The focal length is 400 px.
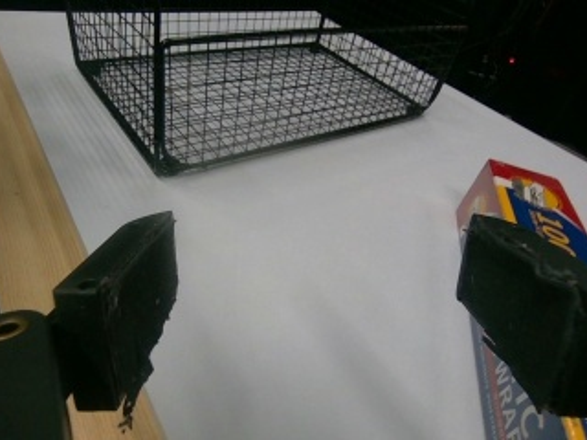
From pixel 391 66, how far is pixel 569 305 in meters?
0.54

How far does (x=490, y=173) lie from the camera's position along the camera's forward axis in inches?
11.37

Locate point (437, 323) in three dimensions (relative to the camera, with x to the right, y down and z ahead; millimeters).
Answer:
(86, 62, 242)

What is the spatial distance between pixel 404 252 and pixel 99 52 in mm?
361

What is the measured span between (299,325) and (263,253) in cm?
5.5

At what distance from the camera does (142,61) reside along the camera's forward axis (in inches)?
16.36

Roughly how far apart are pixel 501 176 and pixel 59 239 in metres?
0.29

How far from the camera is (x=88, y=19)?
395 mm

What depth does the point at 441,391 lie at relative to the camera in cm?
20.9

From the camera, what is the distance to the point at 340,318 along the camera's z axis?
0.757 feet

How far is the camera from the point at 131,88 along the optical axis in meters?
0.37

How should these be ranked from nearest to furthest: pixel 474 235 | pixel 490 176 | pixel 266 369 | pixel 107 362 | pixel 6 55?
pixel 107 362
pixel 474 235
pixel 266 369
pixel 490 176
pixel 6 55

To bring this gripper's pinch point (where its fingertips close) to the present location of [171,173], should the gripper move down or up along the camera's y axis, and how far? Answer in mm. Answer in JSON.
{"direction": "up", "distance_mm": 41}

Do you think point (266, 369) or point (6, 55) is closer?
point (266, 369)

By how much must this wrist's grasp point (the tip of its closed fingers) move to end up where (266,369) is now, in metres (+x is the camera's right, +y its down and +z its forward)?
(-0.018, 0.068, 0.085)

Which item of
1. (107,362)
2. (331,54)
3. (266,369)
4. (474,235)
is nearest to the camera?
(107,362)

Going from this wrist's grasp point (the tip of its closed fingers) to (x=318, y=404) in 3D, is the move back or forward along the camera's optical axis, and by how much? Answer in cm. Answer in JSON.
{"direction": "forward", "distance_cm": 7.8}

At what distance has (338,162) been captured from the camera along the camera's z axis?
355 millimetres

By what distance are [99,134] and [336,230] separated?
0.21 m

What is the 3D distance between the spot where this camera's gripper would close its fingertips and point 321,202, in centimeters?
19.7

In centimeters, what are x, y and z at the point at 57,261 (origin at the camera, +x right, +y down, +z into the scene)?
(-13.4, 2.3, 22.0)

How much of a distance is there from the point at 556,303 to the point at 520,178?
246 millimetres

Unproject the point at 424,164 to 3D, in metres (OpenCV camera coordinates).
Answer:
(0.123, -0.053, 0.381)

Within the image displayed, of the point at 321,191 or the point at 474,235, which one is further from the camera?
the point at 321,191

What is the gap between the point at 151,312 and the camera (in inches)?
3.19

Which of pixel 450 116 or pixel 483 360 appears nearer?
pixel 483 360

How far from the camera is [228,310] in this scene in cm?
21.9
